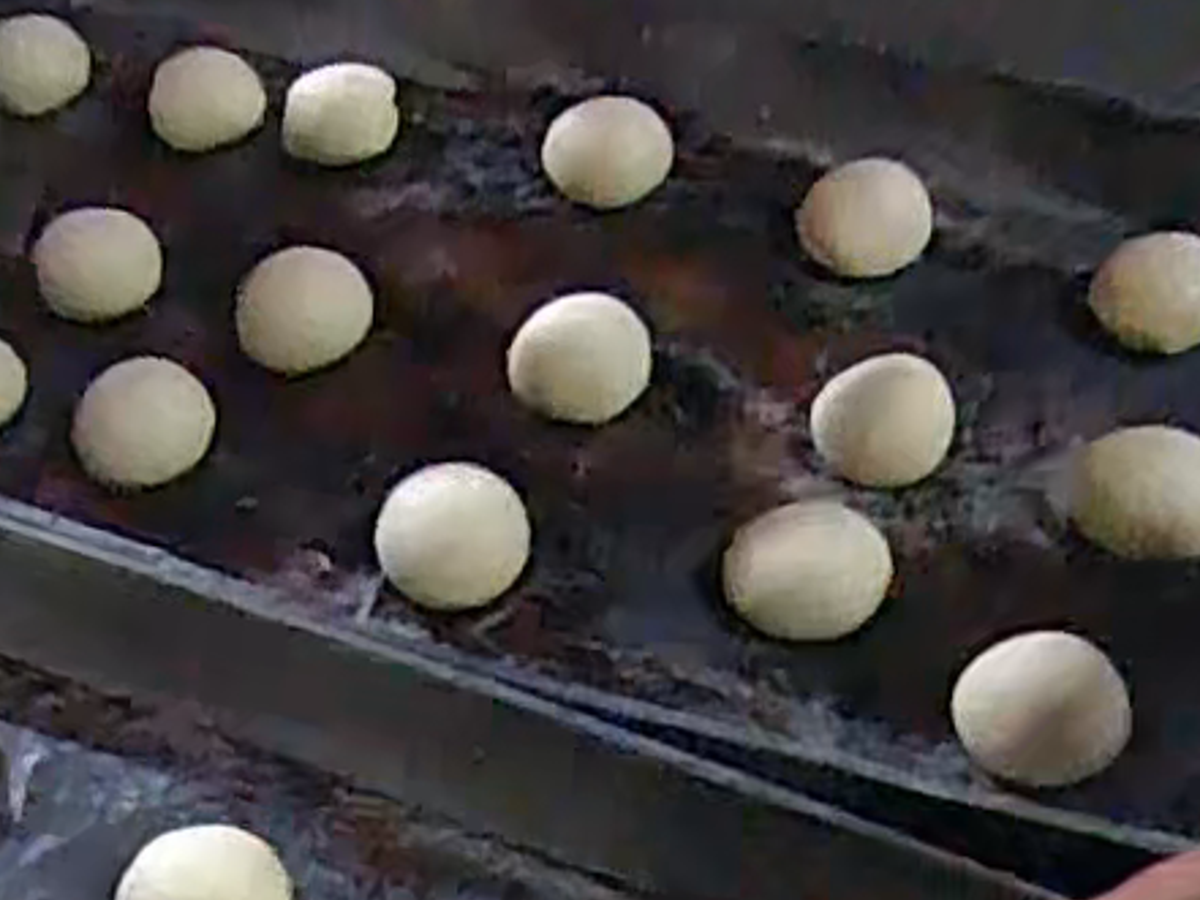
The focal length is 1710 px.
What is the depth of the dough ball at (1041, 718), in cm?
61.5
